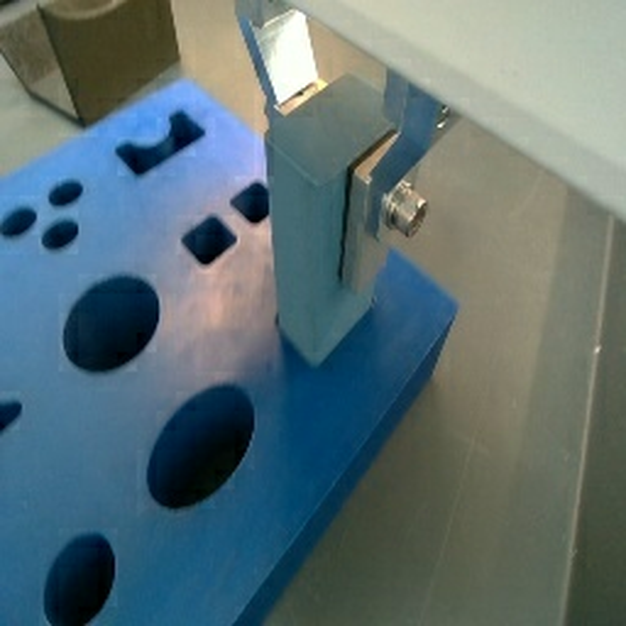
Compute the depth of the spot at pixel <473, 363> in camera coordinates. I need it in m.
I'd estimate 0.230 m.
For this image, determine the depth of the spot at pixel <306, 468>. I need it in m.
Maybe 0.147 m.
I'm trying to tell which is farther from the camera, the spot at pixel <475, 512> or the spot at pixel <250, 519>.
The spot at pixel <475, 512>.
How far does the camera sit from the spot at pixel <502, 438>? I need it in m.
Around 0.207 m.
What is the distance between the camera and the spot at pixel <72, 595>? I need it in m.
It's about 0.137 m away.
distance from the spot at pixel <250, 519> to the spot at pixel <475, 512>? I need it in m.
approx 0.118 m
